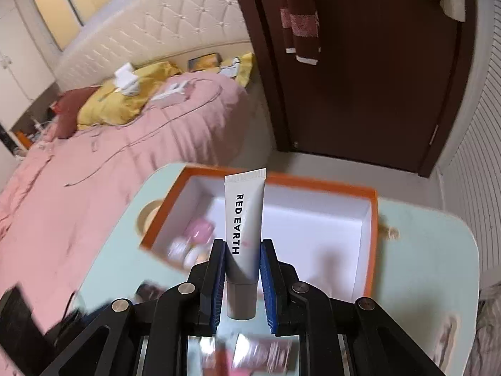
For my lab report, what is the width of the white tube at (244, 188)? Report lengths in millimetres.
18 millimetres
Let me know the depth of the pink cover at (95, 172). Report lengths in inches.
25.8 inches
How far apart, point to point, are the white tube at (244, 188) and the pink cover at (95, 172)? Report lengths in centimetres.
74.7 centimetres
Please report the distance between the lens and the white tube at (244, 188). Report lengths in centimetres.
12.5 centimetres
